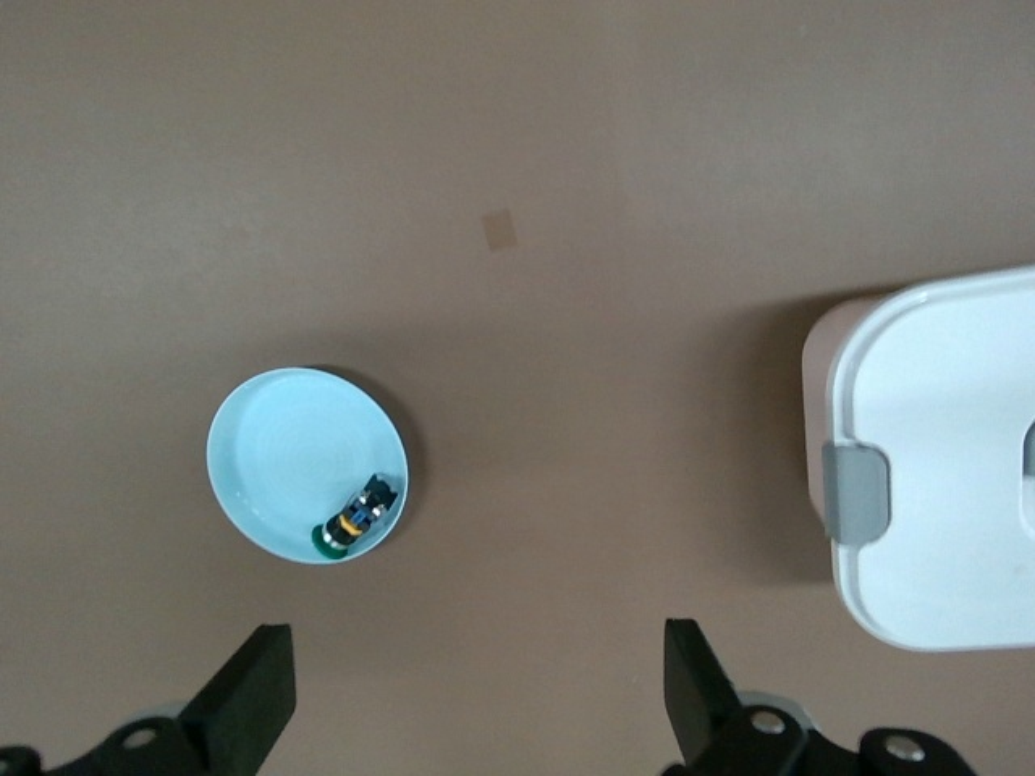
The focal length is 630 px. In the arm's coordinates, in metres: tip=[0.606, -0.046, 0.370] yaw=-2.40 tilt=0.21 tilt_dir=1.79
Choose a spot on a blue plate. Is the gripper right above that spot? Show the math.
Blue plate: pixel (299, 437)
Where the gripper would land: (557, 348)
Error right in the image ≈ -0.232 m
Error up in the image ≈ -0.080 m
Image right, in the arm's axes = (cos(yaw), sin(yaw)) = (cos(-2.40), sin(-2.40)) = (-0.737, -0.675)
Image up, in the arm's axes = (-sin(yaw), cos(yaw)) = (0.675, -0.737)
Move = error right * image right + error up * image up = -0.232 * (-0.737, -0.675) + (-0.080) * (0.675, -0.737) = (0.117, 0.216) m
Goal = tip + move = (0.606, -0.046) + (0.117, 0.216) = (0.723, 0.170) m
Distance to move = sqrt(0.117^2 + 0.216^2) = 0.246 m
Lined up (within 0.02 m)? 0.246 >= 0.02, so no
